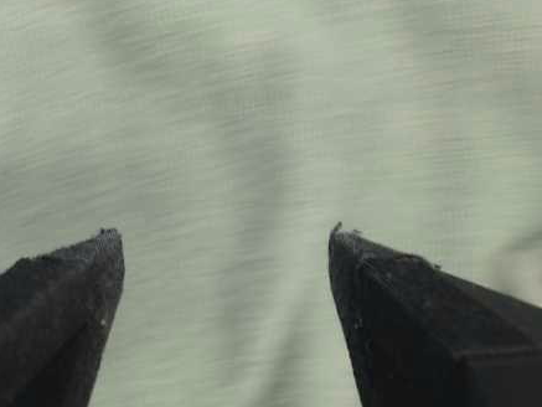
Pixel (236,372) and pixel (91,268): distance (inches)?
about 4.4 in

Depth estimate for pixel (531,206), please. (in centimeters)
about 23.9 cm

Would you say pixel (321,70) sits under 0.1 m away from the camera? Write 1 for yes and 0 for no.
0

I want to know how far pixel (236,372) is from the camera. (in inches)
about 9.4 in

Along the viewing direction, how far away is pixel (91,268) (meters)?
about 0.137 m

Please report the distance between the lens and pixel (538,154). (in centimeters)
about 23.7 cm

